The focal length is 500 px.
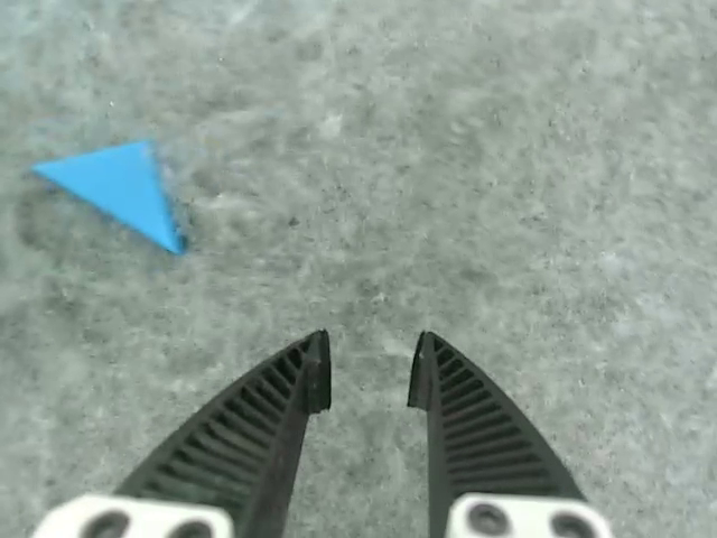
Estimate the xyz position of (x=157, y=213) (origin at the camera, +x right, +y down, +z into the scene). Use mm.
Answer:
(-62, -16, 147)

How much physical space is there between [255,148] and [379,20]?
62mm

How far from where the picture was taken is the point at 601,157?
18.8 centimetres

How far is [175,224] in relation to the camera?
5.97 inches

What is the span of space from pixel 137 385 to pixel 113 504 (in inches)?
3.24

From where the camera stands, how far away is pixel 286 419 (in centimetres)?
9.9

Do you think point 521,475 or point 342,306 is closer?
point 521,475

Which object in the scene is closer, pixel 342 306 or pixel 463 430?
pixel 463 430

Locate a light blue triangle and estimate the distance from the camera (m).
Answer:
(118,191), 0.146 m

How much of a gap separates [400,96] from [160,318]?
106 mm

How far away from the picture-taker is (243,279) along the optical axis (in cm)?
15.8

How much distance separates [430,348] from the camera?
0.128 metres

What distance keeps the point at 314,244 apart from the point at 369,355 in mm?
40

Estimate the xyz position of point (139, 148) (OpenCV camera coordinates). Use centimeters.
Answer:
(-6.6, -3.5, 14.6)

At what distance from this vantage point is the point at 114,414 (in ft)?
0.482

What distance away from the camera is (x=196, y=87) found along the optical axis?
160 mm

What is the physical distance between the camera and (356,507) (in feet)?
0.523

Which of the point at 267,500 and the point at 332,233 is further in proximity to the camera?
the point at 332,233
